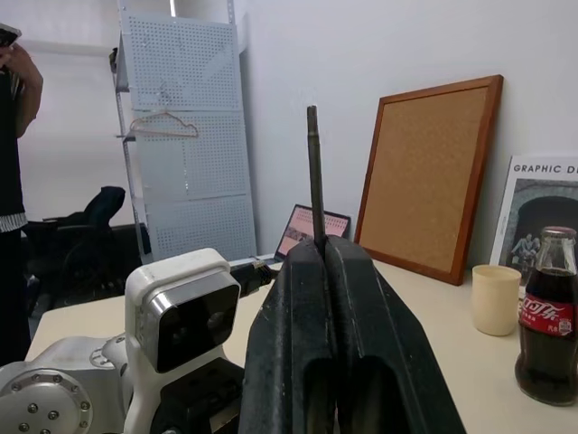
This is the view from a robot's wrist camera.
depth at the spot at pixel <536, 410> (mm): 355
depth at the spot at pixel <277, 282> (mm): 80
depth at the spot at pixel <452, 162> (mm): 711
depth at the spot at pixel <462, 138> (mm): 701
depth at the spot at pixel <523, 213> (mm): 598
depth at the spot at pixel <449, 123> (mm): 733
